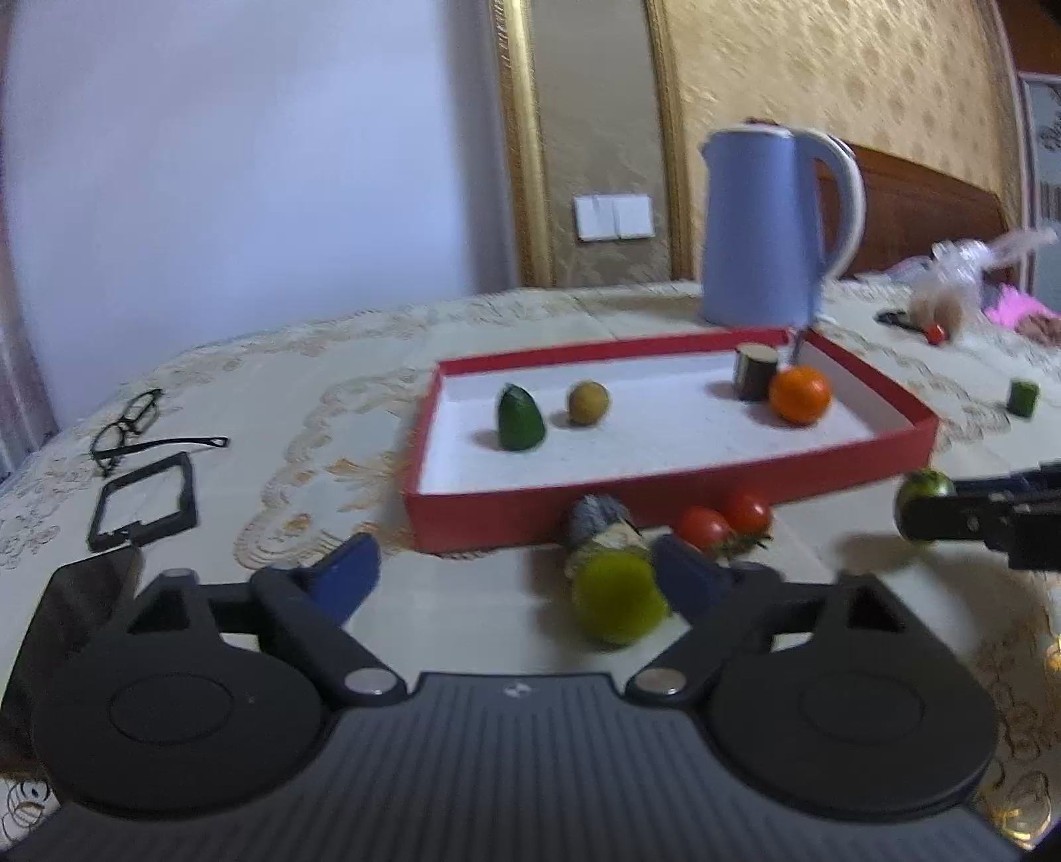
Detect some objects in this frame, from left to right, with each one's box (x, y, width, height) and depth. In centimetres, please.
- black eyeglasses: [90, 389, 140, 88], 35.9 cm
- red and white box: [403, 329, 536, 223], 30.6 cm
- green avocado: [497, 384, 49, 67], 30.1 cm
- red cherry tomato: [673, 507, 60, 46], 19.8 cm
- blue electric kettle: [702, 123, 163, 204], 45.9 cm
- red cherry tomato: [721, 491, 52, 44], 20.0 cm
- orange fruit: [769, 366, 63, 60], 29.0 cm
- small brown round fruit: [908, 292, 27, 39], 44.6 cm

